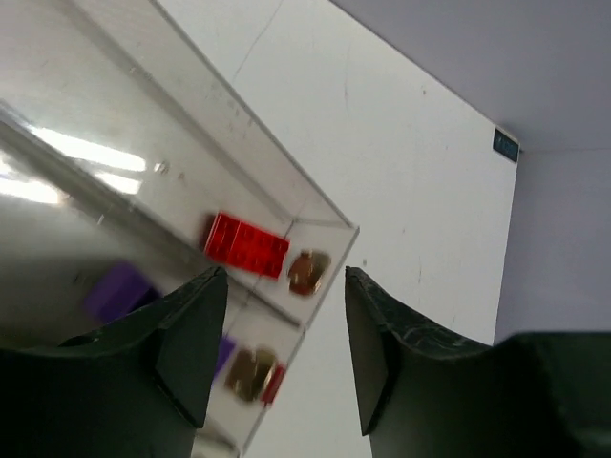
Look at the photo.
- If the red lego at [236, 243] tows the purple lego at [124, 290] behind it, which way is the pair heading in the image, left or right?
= right
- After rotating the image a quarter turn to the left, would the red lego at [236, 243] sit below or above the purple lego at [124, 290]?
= above
